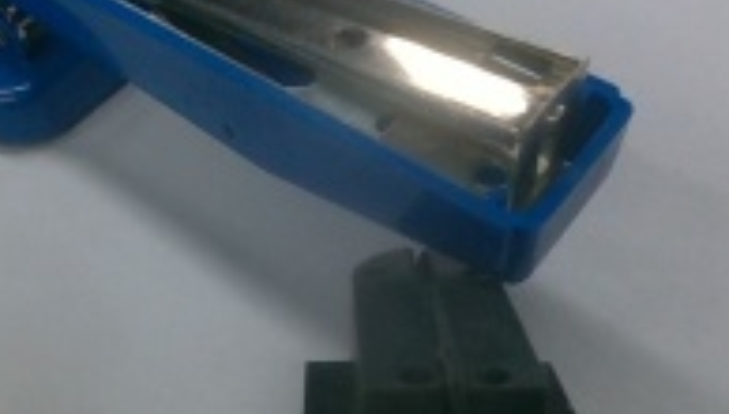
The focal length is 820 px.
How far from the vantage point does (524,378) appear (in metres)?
0.08

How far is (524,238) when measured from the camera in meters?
0.09

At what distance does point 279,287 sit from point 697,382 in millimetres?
61

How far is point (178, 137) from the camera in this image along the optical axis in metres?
0.14

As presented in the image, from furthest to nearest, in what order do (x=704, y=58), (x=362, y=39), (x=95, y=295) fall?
(x=704, y=58), (x=95, y=295), (x=362, y=39)

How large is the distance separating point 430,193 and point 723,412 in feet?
0.18

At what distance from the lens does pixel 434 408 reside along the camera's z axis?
7.5 cm

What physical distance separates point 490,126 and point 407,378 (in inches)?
1.15

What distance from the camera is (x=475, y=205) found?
3.53 inches

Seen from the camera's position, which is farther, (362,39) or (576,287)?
(576,287)

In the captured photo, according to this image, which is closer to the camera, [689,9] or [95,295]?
[95,295]

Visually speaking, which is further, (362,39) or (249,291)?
(249,291)

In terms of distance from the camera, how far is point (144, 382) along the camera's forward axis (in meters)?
0.11

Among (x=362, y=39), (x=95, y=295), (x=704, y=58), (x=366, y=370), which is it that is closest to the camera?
(x=366, y=370)

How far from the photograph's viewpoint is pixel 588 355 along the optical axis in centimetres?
11.5

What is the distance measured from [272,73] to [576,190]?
0.132ft

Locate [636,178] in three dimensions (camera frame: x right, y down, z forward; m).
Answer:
(0.044, -0.004, 0.135)

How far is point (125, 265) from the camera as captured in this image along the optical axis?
123 mm

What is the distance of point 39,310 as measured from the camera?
0.12 metres

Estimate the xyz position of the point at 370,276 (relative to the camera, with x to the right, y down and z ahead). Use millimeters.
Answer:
(1, 9, 100)

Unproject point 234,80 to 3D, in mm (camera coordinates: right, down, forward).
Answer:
(-16, -15, 102)

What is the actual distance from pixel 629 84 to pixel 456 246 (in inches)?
3.10

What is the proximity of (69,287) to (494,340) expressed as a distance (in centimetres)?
6.9
